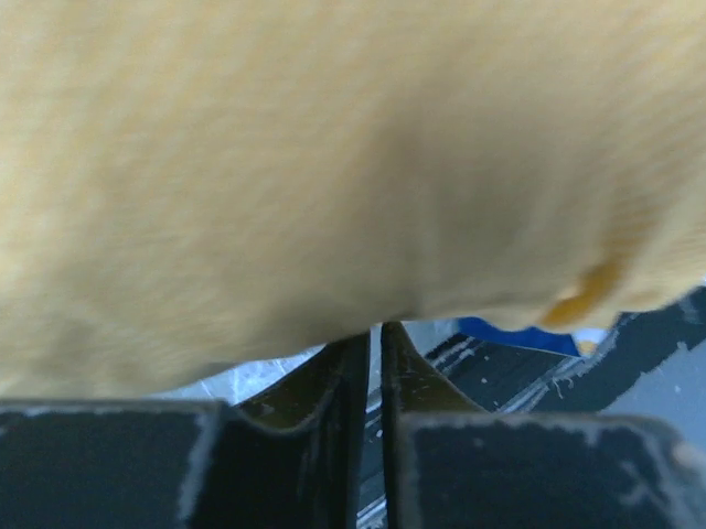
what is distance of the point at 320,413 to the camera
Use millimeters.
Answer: Somewhere near 77 mm.
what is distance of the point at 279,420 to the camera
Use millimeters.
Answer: Somewhere near 73 mm.
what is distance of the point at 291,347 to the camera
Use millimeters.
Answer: Somewhere near 110 mm.
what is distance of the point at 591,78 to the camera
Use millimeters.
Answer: Somewhere near 75 mm.
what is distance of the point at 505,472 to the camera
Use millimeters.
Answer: Somewhere near 31 mm.
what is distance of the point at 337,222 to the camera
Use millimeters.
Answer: Somewhere near 88 mm.
